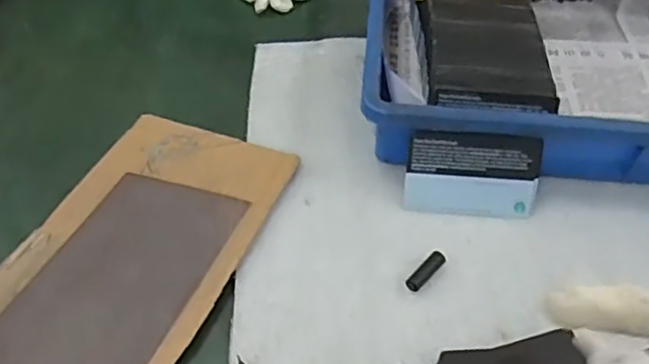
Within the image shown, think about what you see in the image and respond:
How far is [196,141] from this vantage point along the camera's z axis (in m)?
0.462

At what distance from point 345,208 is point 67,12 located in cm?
34.5

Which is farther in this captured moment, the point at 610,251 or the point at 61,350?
the point at 610,251

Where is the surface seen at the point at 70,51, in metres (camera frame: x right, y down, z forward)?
(-0.225, -0.116, 0.534)

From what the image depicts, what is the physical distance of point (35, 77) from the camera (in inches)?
20.19

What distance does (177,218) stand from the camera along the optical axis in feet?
1.342

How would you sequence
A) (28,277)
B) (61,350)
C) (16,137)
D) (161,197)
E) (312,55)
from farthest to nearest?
(312,55) → (16,137) → (161,197) → (28,277) → (61,350)

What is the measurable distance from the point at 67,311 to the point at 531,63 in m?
0.363

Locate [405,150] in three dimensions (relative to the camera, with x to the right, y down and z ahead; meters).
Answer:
(0.055, -0.022, 0.420)

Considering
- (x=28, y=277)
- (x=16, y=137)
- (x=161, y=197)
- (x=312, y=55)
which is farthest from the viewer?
(x=312, y=55)

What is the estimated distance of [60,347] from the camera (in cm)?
34.4

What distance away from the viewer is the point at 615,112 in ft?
1.615

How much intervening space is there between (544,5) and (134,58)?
1.241 ft

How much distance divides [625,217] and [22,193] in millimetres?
421

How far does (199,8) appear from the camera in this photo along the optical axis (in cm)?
58.0

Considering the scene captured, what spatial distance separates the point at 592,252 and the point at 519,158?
7.8 centimetres

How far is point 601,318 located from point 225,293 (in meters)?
0.225

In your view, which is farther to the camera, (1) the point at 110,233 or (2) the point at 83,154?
(2) the point at 83,154

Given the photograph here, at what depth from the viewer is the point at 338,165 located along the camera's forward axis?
0.451 meters

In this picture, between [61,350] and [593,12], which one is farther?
[593,12]

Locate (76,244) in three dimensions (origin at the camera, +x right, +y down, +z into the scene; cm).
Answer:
(-16.2, 4.1, 39.4)

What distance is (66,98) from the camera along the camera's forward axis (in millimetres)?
495

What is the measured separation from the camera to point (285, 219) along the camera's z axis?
41.4 cm
